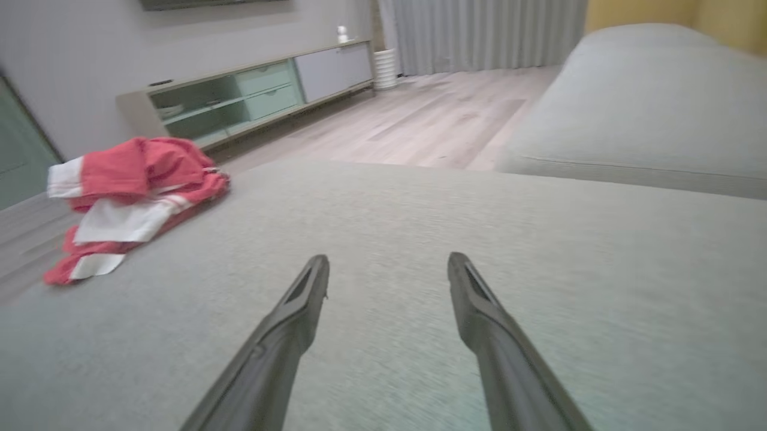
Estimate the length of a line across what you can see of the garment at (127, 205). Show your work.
Actual span ≈ 12.1 cm
Edges: (108, 149), (141, 244)
Span in pixels = sqrt((141 - 108)^2 + (244 - 149)^2) = 101 px
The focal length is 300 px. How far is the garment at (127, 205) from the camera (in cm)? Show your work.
Distance from the camera = focal length * actual span / span in pixels = 300 * 12.1 / 101 = 35.9 cm
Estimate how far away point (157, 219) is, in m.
0.35
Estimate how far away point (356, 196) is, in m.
0.34
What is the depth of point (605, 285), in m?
0.18
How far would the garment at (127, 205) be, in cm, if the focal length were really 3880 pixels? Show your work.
Distance from the camera = focal length * actual span / span in pixels = 3880 * 12.1 / 101 = 464.8 cm
